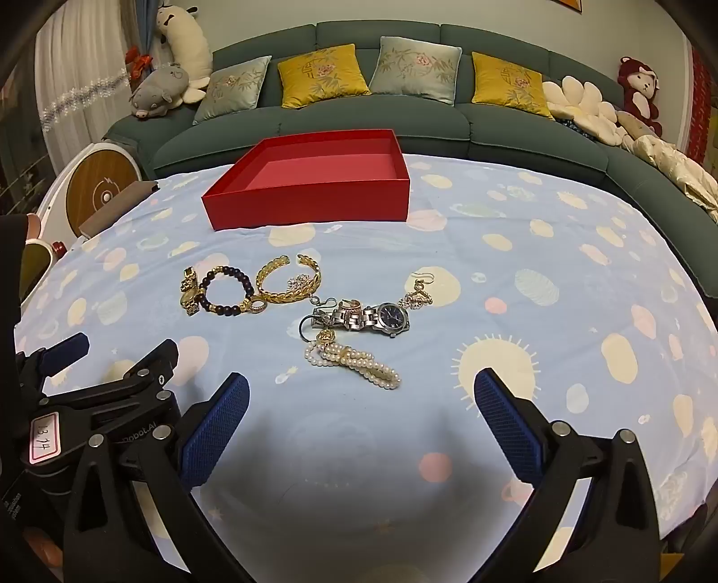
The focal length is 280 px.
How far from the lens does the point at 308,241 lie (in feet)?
0.92

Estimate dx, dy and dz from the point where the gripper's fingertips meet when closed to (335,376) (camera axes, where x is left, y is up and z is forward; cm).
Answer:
(1.6, -2.0, 4.6)

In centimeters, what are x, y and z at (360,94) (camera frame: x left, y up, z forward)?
(-0.6, 92.0, 105.8)

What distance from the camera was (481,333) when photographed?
7.55 inches

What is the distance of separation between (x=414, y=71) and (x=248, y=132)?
80.6cm

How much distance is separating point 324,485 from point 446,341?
127 millimetres

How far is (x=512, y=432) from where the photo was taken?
72mm

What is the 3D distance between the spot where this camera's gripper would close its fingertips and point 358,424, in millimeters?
49

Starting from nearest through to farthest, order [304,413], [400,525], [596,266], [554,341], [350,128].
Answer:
[400,525] → [304,413] → [554,341] → [596,266] → [350,128]

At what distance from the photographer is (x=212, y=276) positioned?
252mm

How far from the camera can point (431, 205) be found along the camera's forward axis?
0.32 m

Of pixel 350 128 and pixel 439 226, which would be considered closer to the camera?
pixel 439 226

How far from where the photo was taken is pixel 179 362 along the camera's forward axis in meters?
0.18

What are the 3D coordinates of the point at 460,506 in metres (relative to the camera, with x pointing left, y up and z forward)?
(-0.056, -0.119, 0.110)

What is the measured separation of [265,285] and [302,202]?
0.10 metres

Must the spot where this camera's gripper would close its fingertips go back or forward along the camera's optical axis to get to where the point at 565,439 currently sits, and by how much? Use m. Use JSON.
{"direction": "back", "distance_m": 0.074}

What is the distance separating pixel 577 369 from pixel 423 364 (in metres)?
0.13

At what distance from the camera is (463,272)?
9.35 inches

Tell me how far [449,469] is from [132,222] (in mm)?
578

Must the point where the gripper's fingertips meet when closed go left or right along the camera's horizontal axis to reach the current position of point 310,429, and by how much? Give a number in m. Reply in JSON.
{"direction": "left", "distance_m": 0.030}

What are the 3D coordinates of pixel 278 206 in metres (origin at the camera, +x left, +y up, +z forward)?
(0.089, 0.093, 0.287)

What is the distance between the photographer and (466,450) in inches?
5.28

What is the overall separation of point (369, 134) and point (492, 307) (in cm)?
37.7

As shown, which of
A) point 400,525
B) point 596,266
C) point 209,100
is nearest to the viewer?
point 400,525

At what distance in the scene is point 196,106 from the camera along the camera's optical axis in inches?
44.36
